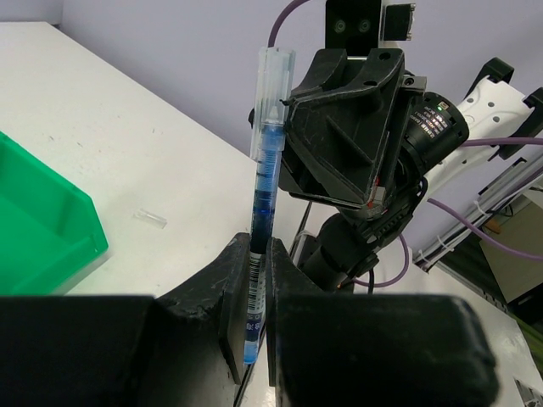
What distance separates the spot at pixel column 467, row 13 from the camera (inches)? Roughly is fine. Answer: About 21 inches
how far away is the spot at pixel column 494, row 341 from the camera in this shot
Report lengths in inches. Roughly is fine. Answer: About 28 inches
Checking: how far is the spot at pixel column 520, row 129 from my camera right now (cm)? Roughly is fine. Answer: About 39 centimeters
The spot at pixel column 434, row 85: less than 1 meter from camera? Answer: Yes
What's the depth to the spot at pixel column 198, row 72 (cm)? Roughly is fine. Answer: About 72 centimeters
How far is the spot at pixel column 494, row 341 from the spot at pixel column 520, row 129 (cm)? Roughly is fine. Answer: About 53 centimeters
